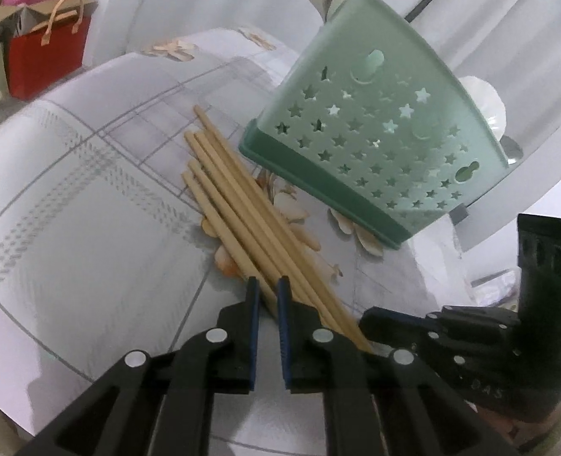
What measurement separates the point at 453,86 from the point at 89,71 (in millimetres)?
260

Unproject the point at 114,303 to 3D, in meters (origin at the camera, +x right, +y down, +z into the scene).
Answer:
(-0.066, 0.031, 0.086)

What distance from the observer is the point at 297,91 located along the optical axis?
145 mm

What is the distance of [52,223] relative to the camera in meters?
0.08

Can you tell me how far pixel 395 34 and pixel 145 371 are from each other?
0.19 m

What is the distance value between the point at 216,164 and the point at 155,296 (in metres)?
0.09

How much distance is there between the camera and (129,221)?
10.7cm

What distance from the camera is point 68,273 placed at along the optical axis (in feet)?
0.25

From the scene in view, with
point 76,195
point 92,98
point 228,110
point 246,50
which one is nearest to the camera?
point 76,195

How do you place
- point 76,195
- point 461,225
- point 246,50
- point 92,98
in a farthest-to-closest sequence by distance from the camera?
1. point 461,225
2. point 246,50
3. point 92,98
4. point 76,195

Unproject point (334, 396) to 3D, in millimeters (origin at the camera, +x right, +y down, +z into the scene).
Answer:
(14, 42, 54)

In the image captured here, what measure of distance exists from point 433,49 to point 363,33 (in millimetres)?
44

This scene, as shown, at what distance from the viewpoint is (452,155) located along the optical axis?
155 millimetres

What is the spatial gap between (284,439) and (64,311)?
0.11 meters

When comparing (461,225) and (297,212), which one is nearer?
(297,212)

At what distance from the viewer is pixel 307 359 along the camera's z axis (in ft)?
0.24

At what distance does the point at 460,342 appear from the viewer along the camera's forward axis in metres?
0.10

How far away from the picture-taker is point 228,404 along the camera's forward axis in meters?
0.09

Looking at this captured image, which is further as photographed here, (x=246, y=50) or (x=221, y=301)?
(x=246, y=50)

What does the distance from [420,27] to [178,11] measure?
952 mm

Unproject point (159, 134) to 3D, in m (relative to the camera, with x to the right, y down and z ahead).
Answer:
(-0.076, -0.059, 0.143)

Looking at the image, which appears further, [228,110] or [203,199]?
[228,110]

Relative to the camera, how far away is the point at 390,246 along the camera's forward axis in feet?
0.77
